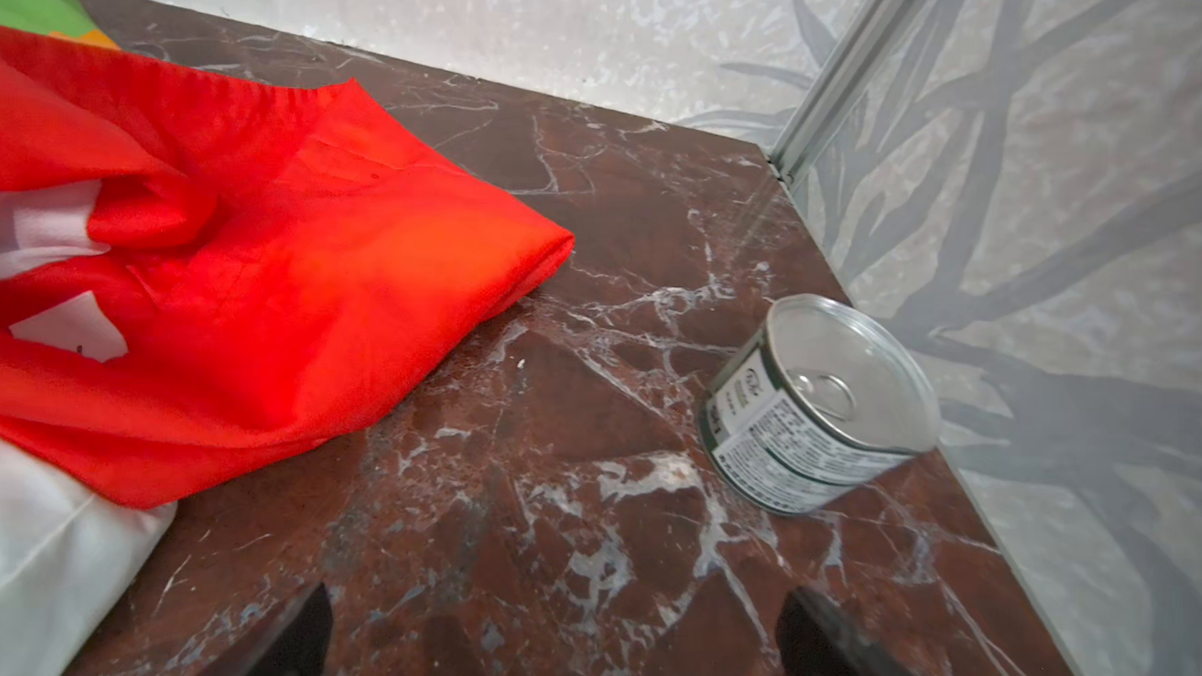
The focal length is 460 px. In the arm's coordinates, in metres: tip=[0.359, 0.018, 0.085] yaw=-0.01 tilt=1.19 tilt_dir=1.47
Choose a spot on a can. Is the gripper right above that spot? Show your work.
Can: at (820, 408)
Where the gripper would land: (493, 667)
Error right in the picture: about 0.110 m
Error up in the picture: about 0.071 m
Picture right, in the arm's axes = (cos(yaw), sin(yaw)) = (cos(-0.01), sin(-0.01)) = (1.000, -0.010)
Picture up, in the arm's axes = (-sin(yaw), cos(yaw)) = (0.010, 1.000)
Move = error right * picture right + error up * picture up = 0.110 * (1.000, -0.010) + 0.071 * (0.010, 1.000) = (0.111, 0.070) m
Target = tip + move = (0.359, 0.018) + (0.111, 0.070) = (0.470, 0.088) m
Distance to move = sqrt(0.111^2 + 0.070^2) = 0.131 m
Lined up (within 0.02 m)? 0.131 >= 0.02, so no
